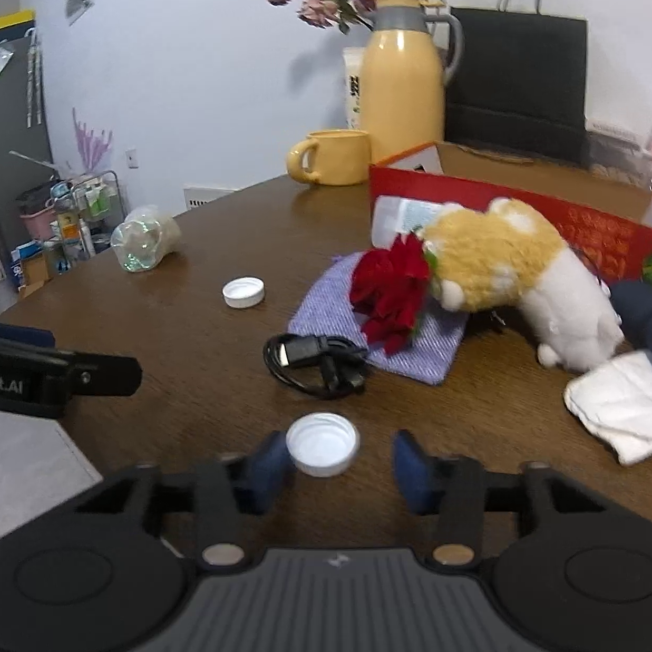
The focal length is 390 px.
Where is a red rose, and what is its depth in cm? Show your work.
Location: (391, 295)
Edges: (350, 285), (426, 299)
Size in the image = √((426 − 350)² + (299 − 285)²) = 77 px
True size ≈ 4.0 cm
Depth = focal length × true size / size in the image = 390 × 4.0 / 77 = 20.3 cm
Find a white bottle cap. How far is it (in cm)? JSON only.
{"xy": [323, 443], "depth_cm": 16.5}
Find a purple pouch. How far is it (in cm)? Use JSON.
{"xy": [434, 354], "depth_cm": 20.8}
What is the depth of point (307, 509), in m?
0.15
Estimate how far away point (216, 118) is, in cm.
102.2
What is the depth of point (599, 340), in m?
0.18
